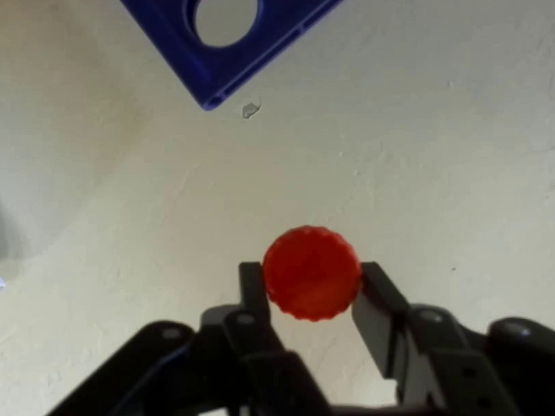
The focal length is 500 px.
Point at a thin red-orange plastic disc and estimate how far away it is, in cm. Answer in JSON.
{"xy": [311, 264], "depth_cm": 15.3}
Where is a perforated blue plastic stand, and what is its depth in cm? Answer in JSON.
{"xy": [214, 69], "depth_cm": 17.2}
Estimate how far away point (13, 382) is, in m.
0.434
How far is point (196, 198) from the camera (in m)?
0.378
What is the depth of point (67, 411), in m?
0.093
